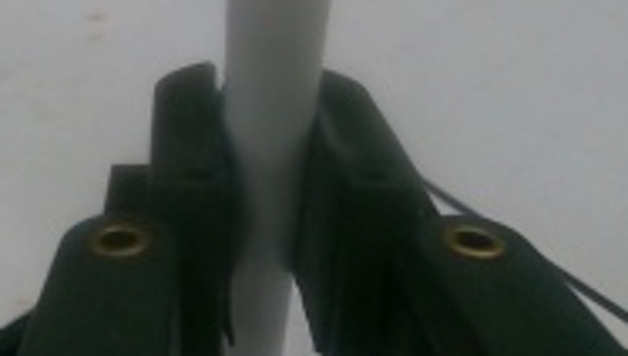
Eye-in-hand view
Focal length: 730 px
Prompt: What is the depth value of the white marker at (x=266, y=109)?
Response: 8.4 cm.

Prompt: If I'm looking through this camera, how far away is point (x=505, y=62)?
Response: 27.7 cm.

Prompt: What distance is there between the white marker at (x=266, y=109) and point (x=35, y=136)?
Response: 14.8 cm.

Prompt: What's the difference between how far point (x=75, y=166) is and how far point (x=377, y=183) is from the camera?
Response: 12.7 cm.

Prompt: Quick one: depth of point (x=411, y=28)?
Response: 28.2 cm.

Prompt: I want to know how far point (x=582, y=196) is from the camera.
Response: 23.4 cm.

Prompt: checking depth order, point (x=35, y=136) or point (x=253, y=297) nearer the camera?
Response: Point (x=253, y=297).

